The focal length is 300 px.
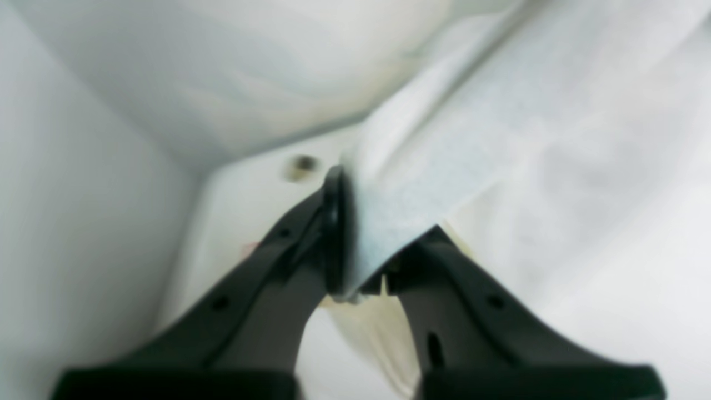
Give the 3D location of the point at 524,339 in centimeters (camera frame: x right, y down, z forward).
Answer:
(2.9, 2.4, 5.3)

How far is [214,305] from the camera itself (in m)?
0.061

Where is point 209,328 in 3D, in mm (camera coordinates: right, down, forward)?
(-28, 23, 55)

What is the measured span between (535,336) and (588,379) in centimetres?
1.5

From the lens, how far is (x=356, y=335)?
14.25 inches

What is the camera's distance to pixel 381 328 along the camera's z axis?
1.167 feet

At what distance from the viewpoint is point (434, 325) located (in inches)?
3.06

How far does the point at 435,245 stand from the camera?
0.267ft

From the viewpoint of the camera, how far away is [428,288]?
0.259 feet

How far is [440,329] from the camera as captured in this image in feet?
0.243

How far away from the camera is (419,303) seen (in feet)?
0.285

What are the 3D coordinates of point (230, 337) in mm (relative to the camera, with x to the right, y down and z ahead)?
(-23, 24, 54)

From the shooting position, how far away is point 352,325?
37.1 centimetres
